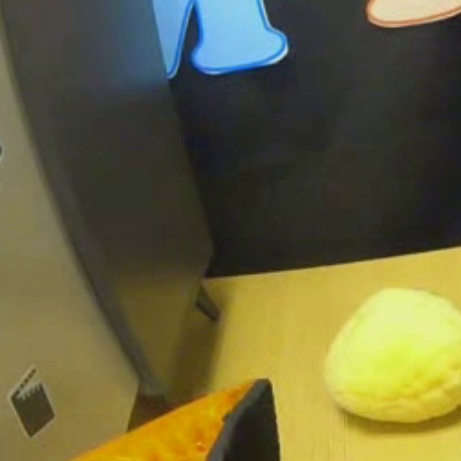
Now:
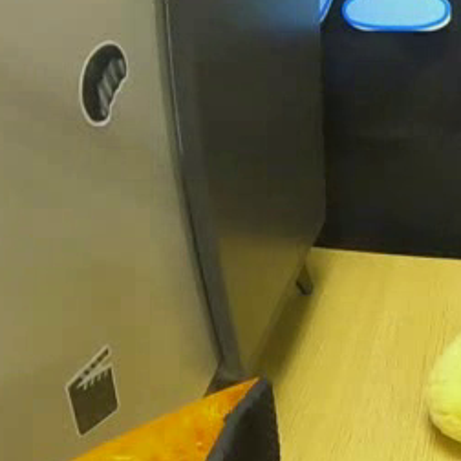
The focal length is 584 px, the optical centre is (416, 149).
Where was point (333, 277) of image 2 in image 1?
[236, 299]
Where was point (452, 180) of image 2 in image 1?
[322, 193]
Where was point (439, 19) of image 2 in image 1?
[279, 51]
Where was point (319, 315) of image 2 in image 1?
[229, 332]
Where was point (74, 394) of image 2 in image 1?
[16, 403]
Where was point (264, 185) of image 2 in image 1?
[143, 224]
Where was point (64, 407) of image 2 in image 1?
[11, 413]
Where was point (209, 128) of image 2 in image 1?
[81, 183]
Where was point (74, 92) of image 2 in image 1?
out of view
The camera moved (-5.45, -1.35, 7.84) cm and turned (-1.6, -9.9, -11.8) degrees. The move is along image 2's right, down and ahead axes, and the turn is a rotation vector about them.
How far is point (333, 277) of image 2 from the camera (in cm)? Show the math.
Match in image 1: (236, 299)
Lens distortion: too large to triangulate
Depth ≈ 78.4 cm
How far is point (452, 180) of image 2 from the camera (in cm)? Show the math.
Match in image 1: (322, 193)
Lens distortion: too large to triangulate
Depth ≈ 87.1 cm
